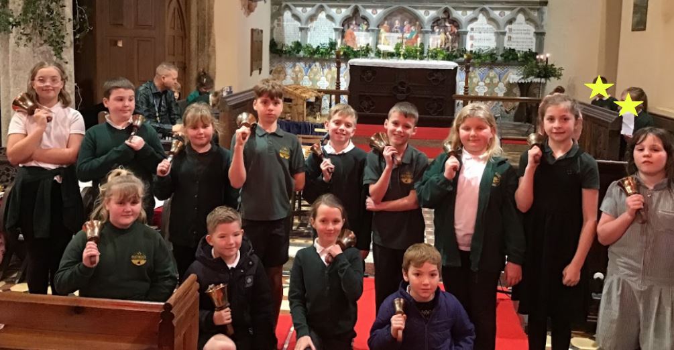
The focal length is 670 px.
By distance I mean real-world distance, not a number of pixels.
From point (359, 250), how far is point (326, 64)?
10.5 meters

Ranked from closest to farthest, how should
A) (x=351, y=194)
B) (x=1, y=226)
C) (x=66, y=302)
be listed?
(x=66, y=302) < (x=351, y=194) < (x=1, y=226)

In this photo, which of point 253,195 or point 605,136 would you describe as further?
point 605,136

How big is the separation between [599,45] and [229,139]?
25.0 feet

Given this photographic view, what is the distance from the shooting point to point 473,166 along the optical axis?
3.19m

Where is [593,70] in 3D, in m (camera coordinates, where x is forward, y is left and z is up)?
(10.73, -4.14, 1.69)

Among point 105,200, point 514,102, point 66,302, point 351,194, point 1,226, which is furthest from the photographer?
point 514,102

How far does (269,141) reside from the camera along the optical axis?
3.54m

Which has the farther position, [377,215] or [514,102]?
[514,102]

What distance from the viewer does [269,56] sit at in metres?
13.6

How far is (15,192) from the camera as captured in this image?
3566 millimetres

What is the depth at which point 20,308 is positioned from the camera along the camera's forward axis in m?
2.40

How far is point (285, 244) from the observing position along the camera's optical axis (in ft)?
11.8

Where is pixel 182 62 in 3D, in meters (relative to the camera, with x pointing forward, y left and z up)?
(9.66, 2.24, 1.64)

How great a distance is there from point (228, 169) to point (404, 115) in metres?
0.96

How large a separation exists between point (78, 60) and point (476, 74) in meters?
7.68

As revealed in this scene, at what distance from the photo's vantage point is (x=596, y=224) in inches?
122

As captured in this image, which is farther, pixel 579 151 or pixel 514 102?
pixel 514 102

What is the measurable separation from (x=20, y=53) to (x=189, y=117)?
3578mm

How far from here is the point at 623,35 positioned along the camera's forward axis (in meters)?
9.20

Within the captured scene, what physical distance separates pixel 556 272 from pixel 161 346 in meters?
1.86

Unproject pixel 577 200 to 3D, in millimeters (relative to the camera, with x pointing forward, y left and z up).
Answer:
(3111, -1125, -117)

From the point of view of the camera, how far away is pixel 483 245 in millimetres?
3105
